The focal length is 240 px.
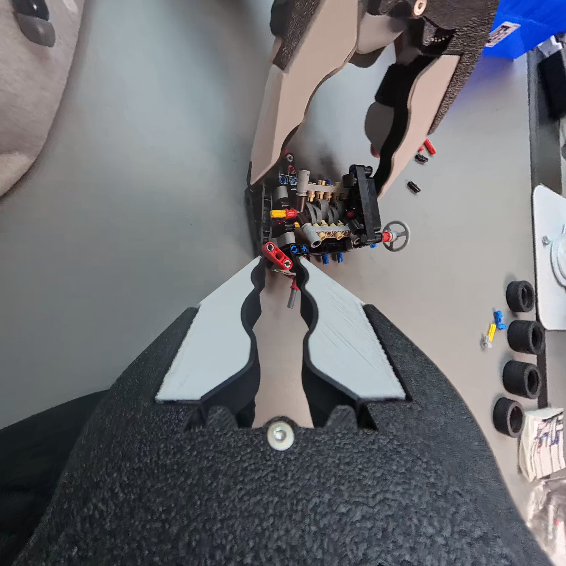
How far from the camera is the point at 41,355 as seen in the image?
12.6 centimetres

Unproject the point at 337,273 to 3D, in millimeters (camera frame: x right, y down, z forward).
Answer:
(48, -9, 210)

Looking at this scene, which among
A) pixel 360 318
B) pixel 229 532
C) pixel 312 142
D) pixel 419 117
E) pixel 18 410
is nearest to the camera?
pixel 229 532

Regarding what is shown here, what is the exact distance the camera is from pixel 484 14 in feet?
0.400

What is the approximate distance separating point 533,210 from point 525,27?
23.6cm

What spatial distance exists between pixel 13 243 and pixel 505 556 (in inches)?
8.14

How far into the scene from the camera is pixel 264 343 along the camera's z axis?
0.583 feet

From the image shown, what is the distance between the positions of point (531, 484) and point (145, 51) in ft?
2.014

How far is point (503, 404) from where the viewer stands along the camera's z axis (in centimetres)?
28.9

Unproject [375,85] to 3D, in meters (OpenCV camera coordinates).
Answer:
(0.096, -0.204, 0.245)

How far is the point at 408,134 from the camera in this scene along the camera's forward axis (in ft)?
0.515

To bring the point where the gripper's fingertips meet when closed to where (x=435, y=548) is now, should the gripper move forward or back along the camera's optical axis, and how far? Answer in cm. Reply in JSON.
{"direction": "back", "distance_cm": 11.5}

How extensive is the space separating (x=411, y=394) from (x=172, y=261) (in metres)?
0.148

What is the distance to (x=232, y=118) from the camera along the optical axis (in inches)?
7.05

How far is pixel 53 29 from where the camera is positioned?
11.6 cm

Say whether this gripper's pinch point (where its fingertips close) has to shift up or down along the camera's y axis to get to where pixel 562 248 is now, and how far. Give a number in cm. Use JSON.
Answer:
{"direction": "up", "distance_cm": 4.2}

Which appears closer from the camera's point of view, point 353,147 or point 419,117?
point 419,117

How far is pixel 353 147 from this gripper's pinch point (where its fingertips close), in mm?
153

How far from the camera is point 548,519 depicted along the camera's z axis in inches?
12.12

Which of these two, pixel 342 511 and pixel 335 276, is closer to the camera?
pixel 342 511

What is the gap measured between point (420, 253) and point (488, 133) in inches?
9.31

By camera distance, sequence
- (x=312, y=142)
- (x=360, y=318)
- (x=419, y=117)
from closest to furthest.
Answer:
(x=360, y=318) → (x=419, y=117) → (x=312, y=142)

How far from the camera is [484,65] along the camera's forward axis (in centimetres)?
33.9

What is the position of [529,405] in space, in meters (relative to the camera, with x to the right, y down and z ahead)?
(0.341, 0.169, 0.329)

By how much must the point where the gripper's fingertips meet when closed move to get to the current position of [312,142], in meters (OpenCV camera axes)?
(0.026, -0.109, 0.056)

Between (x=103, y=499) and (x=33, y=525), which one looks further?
(x=33, y=525)

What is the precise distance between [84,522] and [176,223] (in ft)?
0.483
